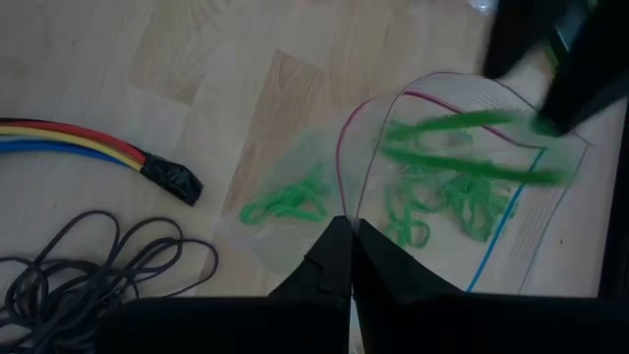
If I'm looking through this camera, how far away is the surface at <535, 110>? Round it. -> 14 inches from the camera.
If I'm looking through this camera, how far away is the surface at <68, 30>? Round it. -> 8 inches from the camera.
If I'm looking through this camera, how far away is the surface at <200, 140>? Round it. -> 9 inches from the camera.
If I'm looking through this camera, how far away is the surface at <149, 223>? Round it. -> 8 inches from the camera.
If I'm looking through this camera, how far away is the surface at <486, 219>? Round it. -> 13 inches from the camera.
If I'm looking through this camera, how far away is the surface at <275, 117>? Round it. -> 10 inches from the camera.
